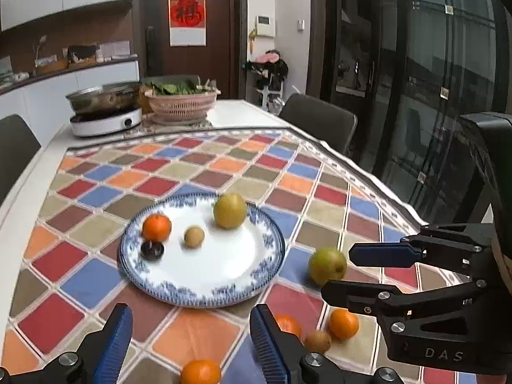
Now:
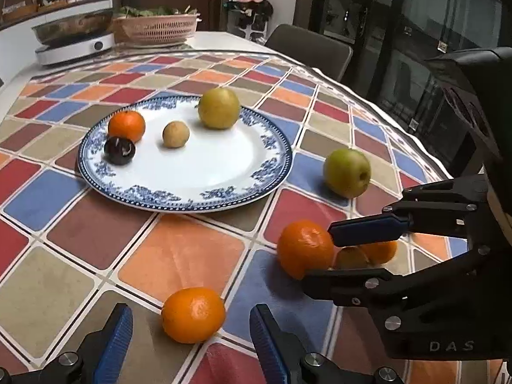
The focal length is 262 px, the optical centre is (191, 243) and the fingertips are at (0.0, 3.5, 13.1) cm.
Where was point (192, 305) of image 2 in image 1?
[199, 370]
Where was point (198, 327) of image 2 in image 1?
[203, 383]
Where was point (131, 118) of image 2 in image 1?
[161, 222]
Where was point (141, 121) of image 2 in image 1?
[168, 223]
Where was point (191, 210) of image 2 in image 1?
[204, 305]
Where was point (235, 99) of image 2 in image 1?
[243, 203]
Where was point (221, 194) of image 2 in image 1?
[226, 291]
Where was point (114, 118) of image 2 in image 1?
[147, 222]
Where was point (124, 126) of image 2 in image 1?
[155, 230]
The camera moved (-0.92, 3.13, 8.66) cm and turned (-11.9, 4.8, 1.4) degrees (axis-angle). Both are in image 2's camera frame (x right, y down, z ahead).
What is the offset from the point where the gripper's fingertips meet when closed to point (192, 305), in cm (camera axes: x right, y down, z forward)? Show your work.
Match in image 1: (199, 370)
Lens distortion: too large to triangulate
Depth by eye: about 13.1 cm
Right of the camera = (x - centre x) * depth / focal length = (192 - 191) * 13.1 / 262 = 0.0 cm
Down from the camera = (y - centre y) * depth / focal length = (305 - 243) * 13.1 / 262 = 3.1 cm
From the fingertips = (right, down, depth) - fingertips = (0.0, 3.1, 13.1) - (0.0, 3.5, 13.1) = (0.0, -0.4, 0.0) cm
Would the fingertips close on that exact spot? yes
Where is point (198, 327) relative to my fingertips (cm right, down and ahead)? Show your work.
Match in image 1: (203, 383)
Lens distortion: too large to triangulate
Depth by eye: about 12.9 cm
Right of the camera: about 0.4 cm
Down from the camera: about 4.3 cm
From the fingertips = (right, down, depth) - fingertips = (0.4, 4.3, 12.9) - (0.0, 3.5, 13.1) = (0.4, 0.8, -0.2) cm
Would the fingertips close on that exact spot? yes
